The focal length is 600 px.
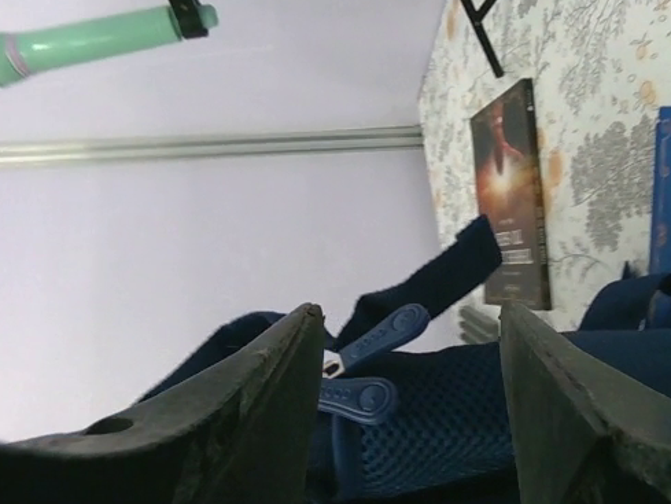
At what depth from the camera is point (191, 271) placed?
3.211ft

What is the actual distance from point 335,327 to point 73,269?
41.2cm

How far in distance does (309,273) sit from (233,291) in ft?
0.398

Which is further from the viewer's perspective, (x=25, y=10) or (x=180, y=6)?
(x=25, y=10)

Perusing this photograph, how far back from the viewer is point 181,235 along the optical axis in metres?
0.998

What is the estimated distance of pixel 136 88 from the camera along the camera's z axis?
0.904 metres

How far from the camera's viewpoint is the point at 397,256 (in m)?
0.998

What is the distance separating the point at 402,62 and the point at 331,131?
0.201 meters

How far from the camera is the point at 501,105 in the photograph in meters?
0.567

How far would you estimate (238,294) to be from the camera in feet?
3.174

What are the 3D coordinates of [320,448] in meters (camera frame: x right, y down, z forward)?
(-0.004, 0.061, 0.187)

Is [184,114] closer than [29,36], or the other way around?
[29,36]

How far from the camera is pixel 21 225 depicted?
0.992 meters

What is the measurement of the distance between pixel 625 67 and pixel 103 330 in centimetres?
82.1

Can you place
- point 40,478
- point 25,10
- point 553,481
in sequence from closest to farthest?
point 40,478, point 553,481, point 25,10

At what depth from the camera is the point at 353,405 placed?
176 mm

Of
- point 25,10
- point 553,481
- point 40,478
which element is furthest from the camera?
point 25,10

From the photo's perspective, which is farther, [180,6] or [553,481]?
[180,6]

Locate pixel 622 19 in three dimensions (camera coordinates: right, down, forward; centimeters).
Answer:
(18.6, -15.2, 36.2)

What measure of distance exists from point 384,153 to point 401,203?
0.336 ft

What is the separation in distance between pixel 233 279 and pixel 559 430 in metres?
0.910

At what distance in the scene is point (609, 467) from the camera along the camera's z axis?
0.063m

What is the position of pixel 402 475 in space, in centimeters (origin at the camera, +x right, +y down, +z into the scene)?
(2.1, 6.8, 18.1)
